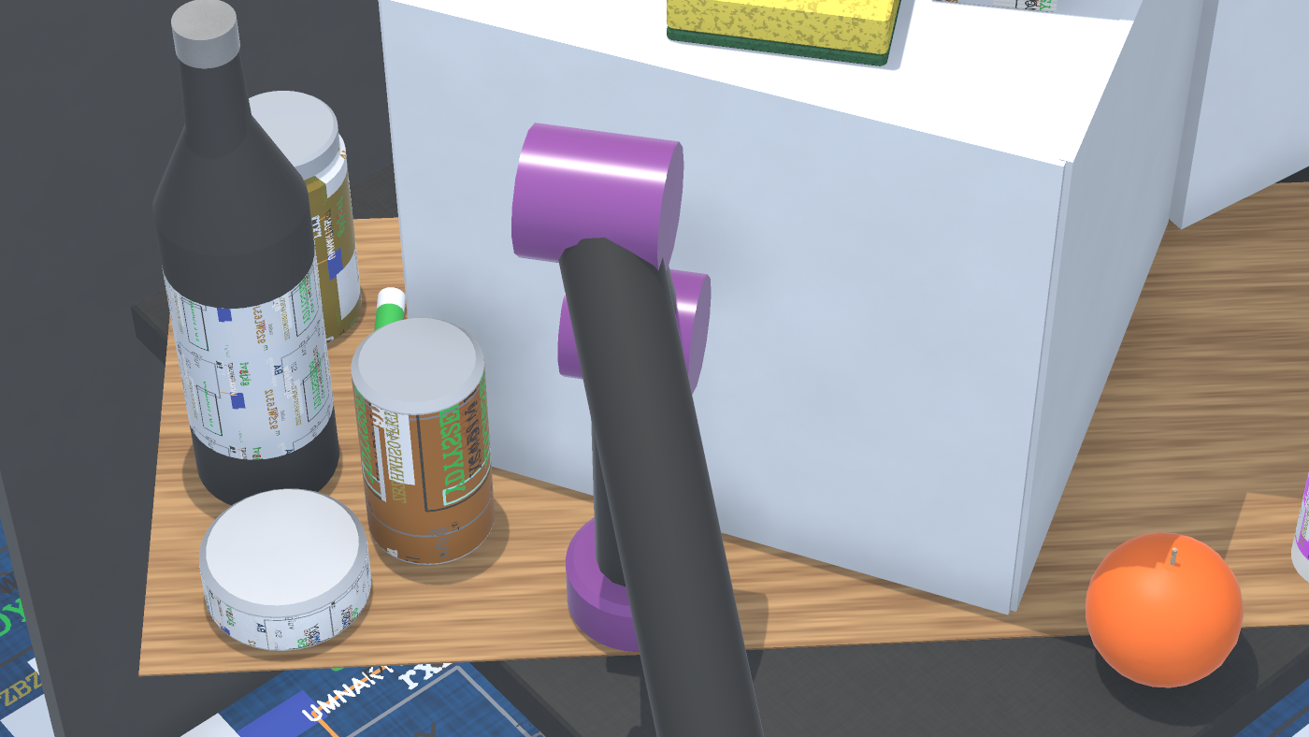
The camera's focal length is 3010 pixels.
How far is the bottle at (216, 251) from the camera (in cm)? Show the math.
True size ≈ 7.4 cm
Endpoints: (161, 260), (312, 237)
Size in the image = √((312 - 161)² + (260 - 237)²) = 153 px
Depth = focal length · true size / size in the image = 3010 · 7.4 / 153 = 145.6 cm
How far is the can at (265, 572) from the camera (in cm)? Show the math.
True size ≈ 8.4 cm
Endpoints: (202, 580), (369, 559)
Size in the image = √((369 - 202)² + (580 - 559)²) = 168 px
Depth = focal length · true size / size in the image = 3010 · 8.4 / 168 = 150.5 cm
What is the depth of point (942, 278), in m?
1.382
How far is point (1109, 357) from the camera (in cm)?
162.8
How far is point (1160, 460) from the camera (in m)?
1.602
